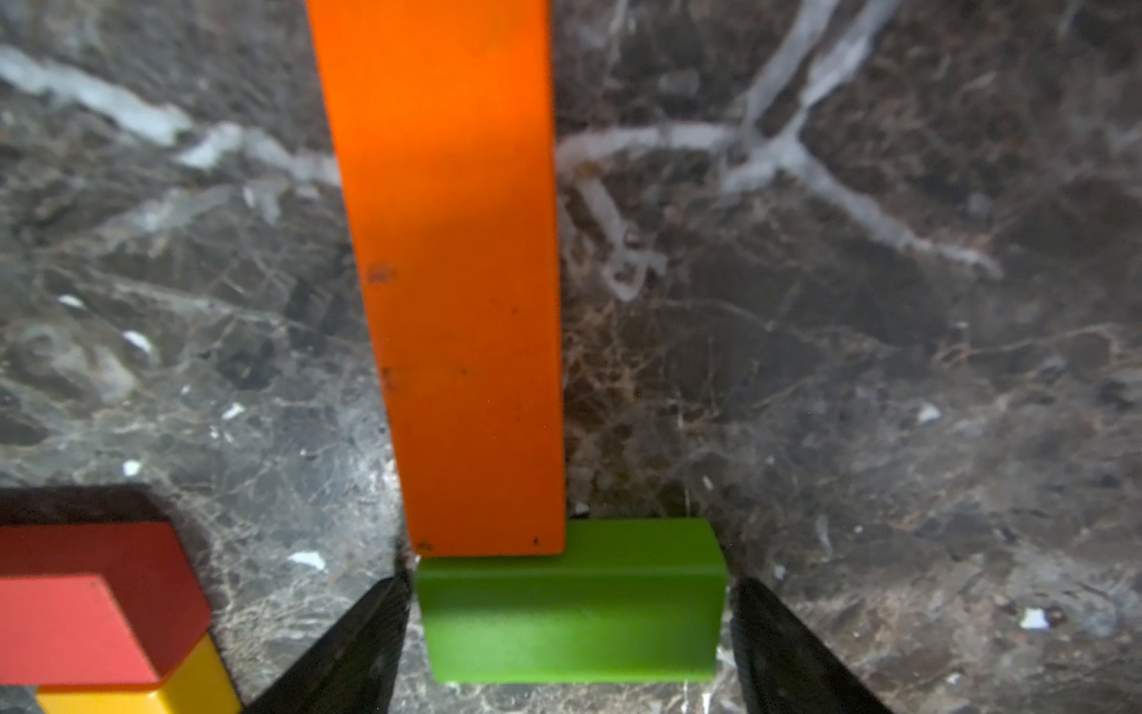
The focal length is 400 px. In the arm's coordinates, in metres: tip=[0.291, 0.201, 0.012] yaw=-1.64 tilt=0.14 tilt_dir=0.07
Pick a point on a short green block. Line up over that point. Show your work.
Short green block: at (608, 611)
Going straight down, the gripper lands at: (568, 592)
Error right in the picture ≈ 0.008 m
Error up in the picture ≈ 0.010 m (as if seen from straight overhead; perspective puts the point's pixel below the landing spot)
Picture right, in the arm's axes = (cos(yaw), sin(yaw)) = (cos(-1.64), sin(-1.64)) = (-0.069, -0.998)
Picture up, in the arm's axes = (-sin(yaw), cos(yaw)) = (0.998, -0.069)
Move = error right × picture right + error up × picture up = 0.008 × (-0.069, -0.998) + 0.010 × (0.998, -0.069) = (0.009, -0.009) m
New position = tip + move = (0.291, 0.201) + (0.009, -0.009) = (0.300, 0.192) m
Distance to move = √(0.009² + (-0.009)²) = 0.013 m
Lined up before moving (within 0.02 m)? 0.013 < 0.02, so yes
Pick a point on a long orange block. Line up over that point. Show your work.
Long orange block: at (434, 70)
Going straight down, the gripper lands at: (568, 592)
Error right in the picture ≈ -0.017 m
Error up in the picture ≈ 0.095 m
Picture right, in the arm's axes = (cos(yaw), sin(yaw)) = (cos(-1.64), sin(-1.64)) = (-0.069, -0.998)
Picture up, in the arm's axes = (-sin(yaw), cos(yaw)) = (0.998, -0.069)
Move = error right × picture right + error up × picture up = -0.017 × (-0.069, -0.998) + 0.095 × (0.998, -0.069) = (0.096, 0.010) m
New position = tip + move = (0.291, 0.201) + (0.096, 0.010) = (0.387, 0.211) m
Distance to move = √(0.096² + 0.010²) = 0.097 m
Lined up before moving (within 0.02 m)? 0.097 ≥ 0.02, so no
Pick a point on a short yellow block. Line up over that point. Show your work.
Short yellow block: at (196, 690)
Going straight down, the gripper lands at: (568, 592)
Error right in the picture ≈ -0.091 m
Error up in the picture ≈ -0.023 m
Picture right, in the arm's axes = (cos(yaw), sin(yaw)) = (cos(-1.64), sin(-1.64)) = (-0.069, -0.998)
Picture up, in the arm's axes = (-sin(yaw), cos(yaw)) = (0.998, -0.069)
Move = error right × picture right + error up × picture up = -0.091 × (-0.069, -0.998) + (-0.023) × (0.998, -0.069) = (-0.017, 0.092) m
New position = tip + move = (0.291, 0.201) + (-0.017, 0.092) = (0.274, 0.293) m
Distance to move = √((-0.017)² + 0.092²) = 0.094 m
Lined up before moving (within 0.02 m)? 0.094 ≥ 0.02, so no
